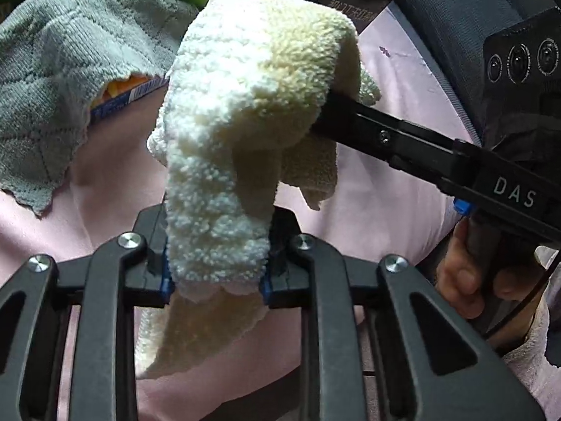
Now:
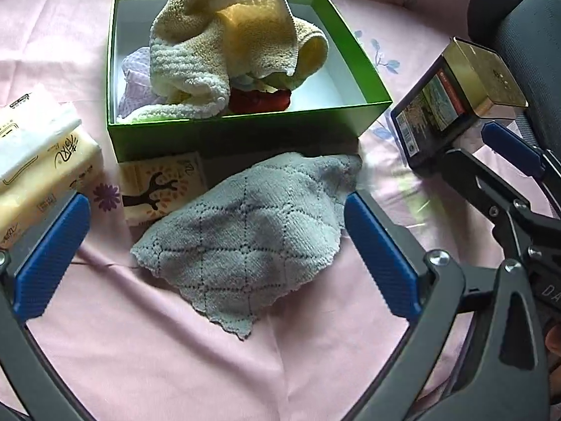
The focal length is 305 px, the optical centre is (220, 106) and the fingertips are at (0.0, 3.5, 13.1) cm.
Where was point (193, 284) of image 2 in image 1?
out of view
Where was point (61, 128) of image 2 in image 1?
out of view
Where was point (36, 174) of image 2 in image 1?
out of view
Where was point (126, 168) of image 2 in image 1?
out of view
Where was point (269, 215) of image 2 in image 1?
[52, 25]
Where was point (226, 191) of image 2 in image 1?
[17, 13]
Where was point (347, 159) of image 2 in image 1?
[174, 1]
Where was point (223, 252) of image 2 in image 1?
[8, 85]
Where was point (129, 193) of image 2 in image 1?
out of view
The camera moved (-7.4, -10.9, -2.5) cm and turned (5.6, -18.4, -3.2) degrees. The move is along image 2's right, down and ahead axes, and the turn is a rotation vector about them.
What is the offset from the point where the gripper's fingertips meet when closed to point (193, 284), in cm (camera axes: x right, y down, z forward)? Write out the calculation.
Same point in image 1: out of view, so can't triangulate
Depth by eye ≈ 20.4 cm
Right of the camera ≈ -2.1 cm
Down from the camera ≈ 13.6 cm
Offset = (right, down, depth) − fingertips = (-2.1, 13.6, 20.4) − (0.0, 3.5, 13.1) = (-2.1, 10.1, 7.3) cm
Between the fingers? no
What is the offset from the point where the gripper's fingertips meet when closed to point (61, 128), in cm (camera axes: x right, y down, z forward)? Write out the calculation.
Same point in image 1: out of view, so can't triangulate
Depth by eye ≈ 20.7 cm
Right of the camera ≈ -12.0 cm
Down from the camera ≈ 1.7 cm
Offset = (right, down, depth) − fingertips = (-12.0, 1.7, 20.7) − (0.0, 3.5, 13.1) = (-12.0, -1.8, 7.6) cm
Between the fingers? no
